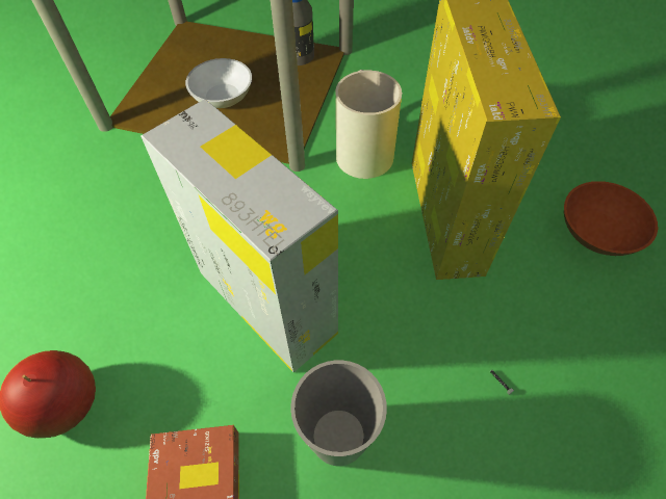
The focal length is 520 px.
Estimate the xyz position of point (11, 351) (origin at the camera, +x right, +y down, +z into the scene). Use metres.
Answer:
(-0.329, 0.105, 0.534)

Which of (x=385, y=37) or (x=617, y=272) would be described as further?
(x=385, y=37)

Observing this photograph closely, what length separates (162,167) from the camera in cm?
41.3

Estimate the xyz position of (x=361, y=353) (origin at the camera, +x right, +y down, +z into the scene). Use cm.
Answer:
(2.9, 10.6, 53.0)

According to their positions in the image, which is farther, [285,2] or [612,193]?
[612,193]

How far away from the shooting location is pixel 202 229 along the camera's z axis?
1.440 ft

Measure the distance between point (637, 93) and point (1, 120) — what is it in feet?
2.923

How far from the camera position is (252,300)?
1.511 feet

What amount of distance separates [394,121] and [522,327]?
0.267 metres

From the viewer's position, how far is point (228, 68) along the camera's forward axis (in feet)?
2.419

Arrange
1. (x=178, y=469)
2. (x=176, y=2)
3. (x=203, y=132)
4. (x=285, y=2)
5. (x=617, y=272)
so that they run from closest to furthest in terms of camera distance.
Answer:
1. (x=203, y=132)
2. (x=178, y=469)
3. (x=285, y=2)
4. (x=617, y=272)
5. (x=176, y=2)

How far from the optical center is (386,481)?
464mm

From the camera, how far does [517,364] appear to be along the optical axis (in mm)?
522

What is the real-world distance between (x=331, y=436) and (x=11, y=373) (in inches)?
11.29

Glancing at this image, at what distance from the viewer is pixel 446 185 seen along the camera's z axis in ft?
1.647

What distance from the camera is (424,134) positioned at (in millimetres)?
586

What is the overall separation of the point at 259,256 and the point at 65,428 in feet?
0.864

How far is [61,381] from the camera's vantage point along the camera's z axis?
1.478 ft

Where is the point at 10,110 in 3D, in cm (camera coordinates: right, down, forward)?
(-45.2, -19.5, 73.0)

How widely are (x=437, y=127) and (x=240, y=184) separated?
0.238 metres

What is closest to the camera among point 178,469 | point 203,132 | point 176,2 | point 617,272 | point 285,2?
point 203,132

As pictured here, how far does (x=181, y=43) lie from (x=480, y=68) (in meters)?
0.552

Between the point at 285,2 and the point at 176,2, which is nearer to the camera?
the point at 285,2
